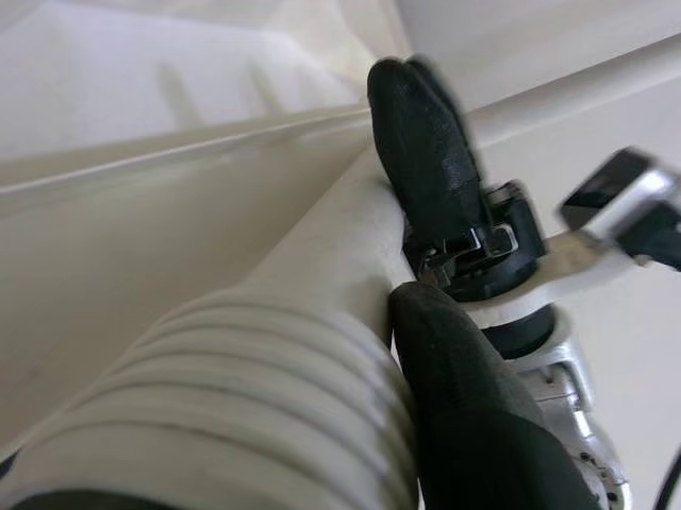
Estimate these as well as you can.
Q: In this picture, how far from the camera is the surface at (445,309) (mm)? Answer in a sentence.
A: In this image, the depth of the surface at (445,309) is roughly 80mm.
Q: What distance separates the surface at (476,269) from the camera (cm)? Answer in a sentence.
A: The camera sees the surface at (476,269) at a depth of 17.8cm.
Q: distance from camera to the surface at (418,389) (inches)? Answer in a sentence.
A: From the lens, the surface at (418,389) is about 2.8in away.
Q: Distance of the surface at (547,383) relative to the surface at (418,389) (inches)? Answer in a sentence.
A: The surface at (547,383) lies at a distance from the surface at (418,389) of about 6.8in.
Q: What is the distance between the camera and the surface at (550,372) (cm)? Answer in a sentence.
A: The surface at (550,372) lies at roughly 21.2cm from the camera.
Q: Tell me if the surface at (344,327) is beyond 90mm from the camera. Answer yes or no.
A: no
